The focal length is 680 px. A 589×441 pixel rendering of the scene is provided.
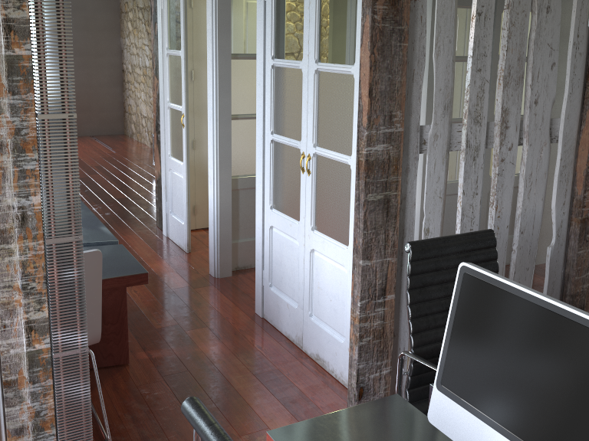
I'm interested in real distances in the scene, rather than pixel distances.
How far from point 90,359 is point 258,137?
5.12 feet

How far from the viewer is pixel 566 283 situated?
11.2 feet

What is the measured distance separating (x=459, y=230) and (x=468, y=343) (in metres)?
1.44

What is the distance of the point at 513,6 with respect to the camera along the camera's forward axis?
9.28ft

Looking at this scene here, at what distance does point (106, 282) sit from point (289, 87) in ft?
4.72

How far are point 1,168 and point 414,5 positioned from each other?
5.25 ft

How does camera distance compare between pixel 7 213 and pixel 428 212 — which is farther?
pixel 428 212

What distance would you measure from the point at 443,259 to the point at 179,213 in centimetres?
350

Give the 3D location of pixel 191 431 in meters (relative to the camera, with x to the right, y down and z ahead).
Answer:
(-0.46, 0.94, 3.12)

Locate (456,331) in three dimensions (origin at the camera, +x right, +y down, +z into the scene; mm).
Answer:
(393, 268, 1652)

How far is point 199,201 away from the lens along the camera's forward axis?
6149mm

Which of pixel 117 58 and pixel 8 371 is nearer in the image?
pixel 8 371

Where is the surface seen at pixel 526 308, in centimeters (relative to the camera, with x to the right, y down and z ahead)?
(50, 19, 147)

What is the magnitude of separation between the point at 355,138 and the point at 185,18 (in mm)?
2505

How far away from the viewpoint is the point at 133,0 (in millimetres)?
10642

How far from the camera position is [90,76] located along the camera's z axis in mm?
11453

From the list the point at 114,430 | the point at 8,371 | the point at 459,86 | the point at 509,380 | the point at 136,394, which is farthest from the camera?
the point at 459,86

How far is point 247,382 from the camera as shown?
3544mm

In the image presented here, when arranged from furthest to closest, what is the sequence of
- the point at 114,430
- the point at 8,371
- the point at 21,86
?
the point at 114,430 > the point at 8,371 > the point at 21,86

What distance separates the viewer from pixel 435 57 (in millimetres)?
2702

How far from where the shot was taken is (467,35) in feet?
18.7

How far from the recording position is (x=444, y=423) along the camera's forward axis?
1672 mm
